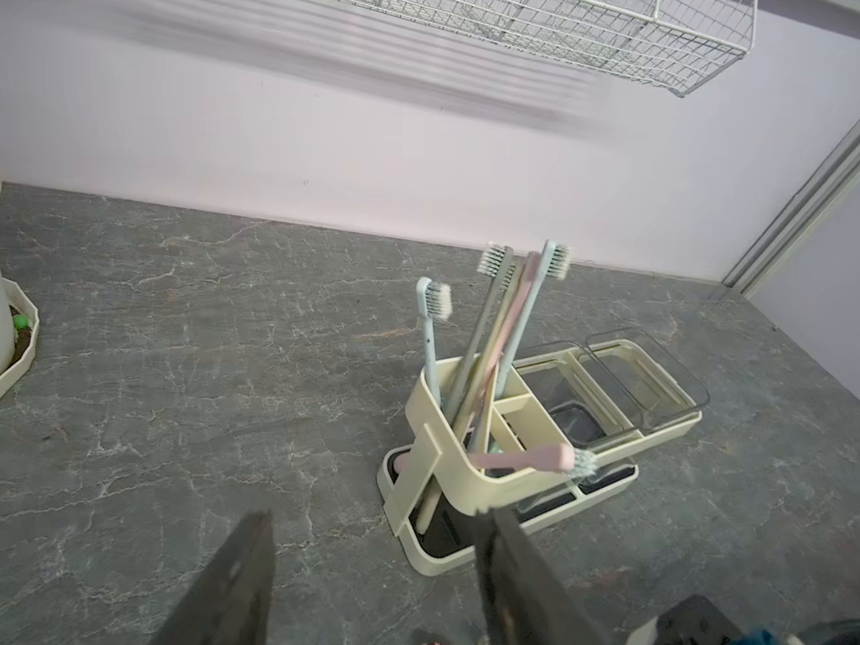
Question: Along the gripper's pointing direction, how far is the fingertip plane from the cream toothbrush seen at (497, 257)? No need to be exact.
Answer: 7 in

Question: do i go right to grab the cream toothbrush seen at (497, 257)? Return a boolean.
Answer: True

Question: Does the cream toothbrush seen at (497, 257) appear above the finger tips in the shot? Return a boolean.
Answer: True

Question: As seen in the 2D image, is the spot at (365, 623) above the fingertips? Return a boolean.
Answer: False

